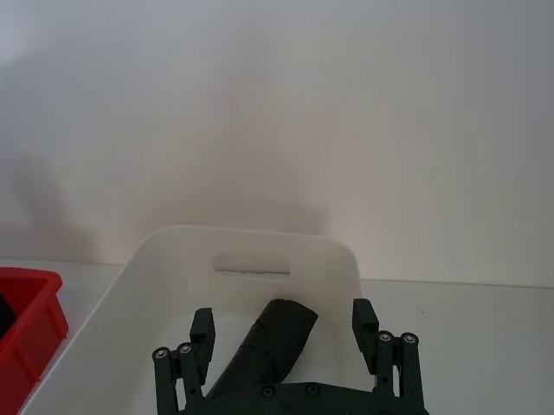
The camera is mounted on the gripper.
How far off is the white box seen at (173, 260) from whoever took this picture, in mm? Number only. 338
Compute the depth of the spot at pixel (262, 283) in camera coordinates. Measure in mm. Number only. 359
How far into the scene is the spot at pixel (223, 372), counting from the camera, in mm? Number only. 290
